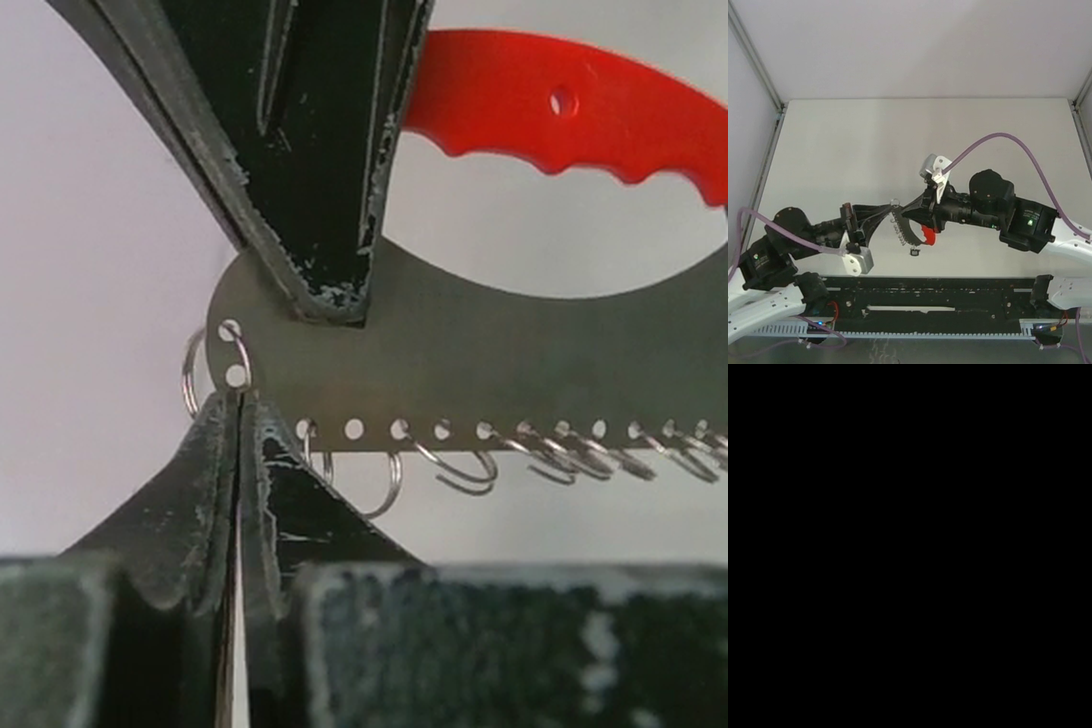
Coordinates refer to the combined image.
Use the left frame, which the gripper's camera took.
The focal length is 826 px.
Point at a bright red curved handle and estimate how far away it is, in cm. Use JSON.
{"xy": [583, 115], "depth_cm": 17.3}
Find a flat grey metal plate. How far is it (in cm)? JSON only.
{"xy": [545, 349], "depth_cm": 16.8}
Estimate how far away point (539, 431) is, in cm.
16.6
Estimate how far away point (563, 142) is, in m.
0.172
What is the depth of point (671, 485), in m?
0.416
